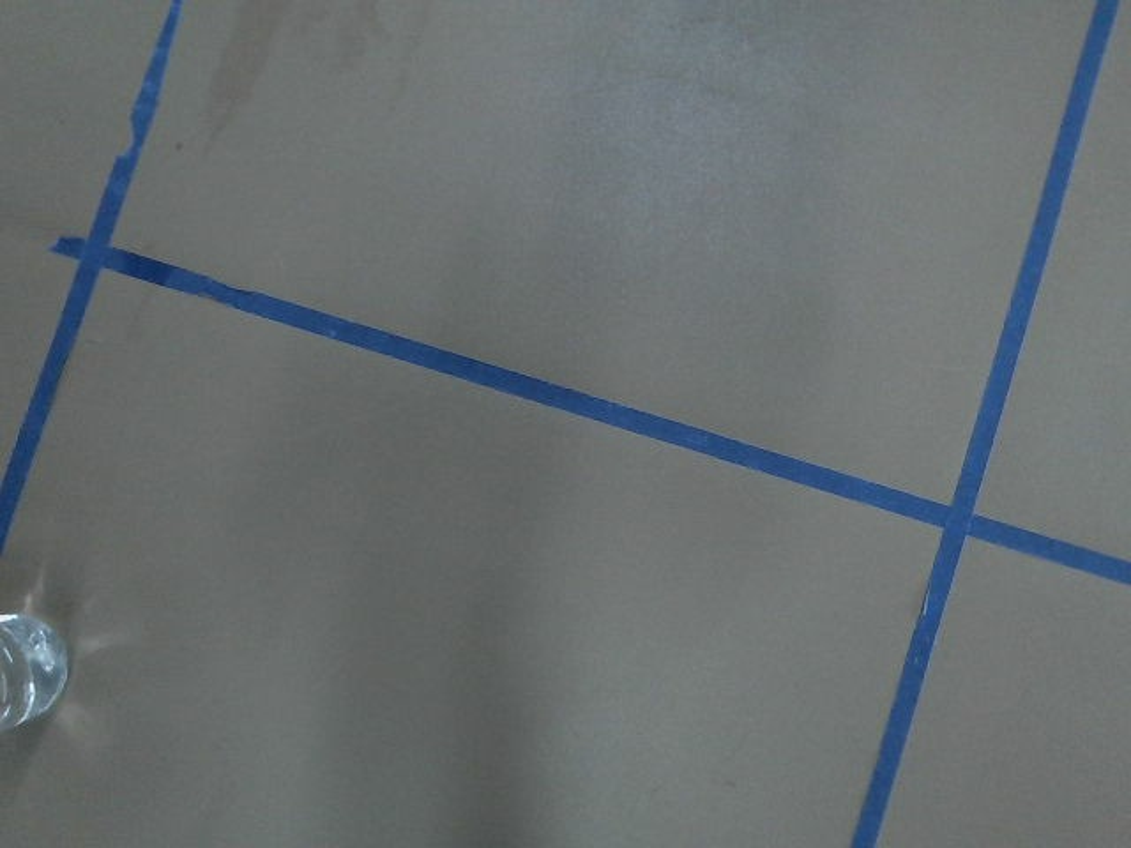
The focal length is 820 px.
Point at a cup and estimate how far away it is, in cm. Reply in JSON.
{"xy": [23, 672], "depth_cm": 32.4}
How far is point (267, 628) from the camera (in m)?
0.36
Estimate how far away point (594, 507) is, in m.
0.36
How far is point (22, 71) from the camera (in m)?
0.37
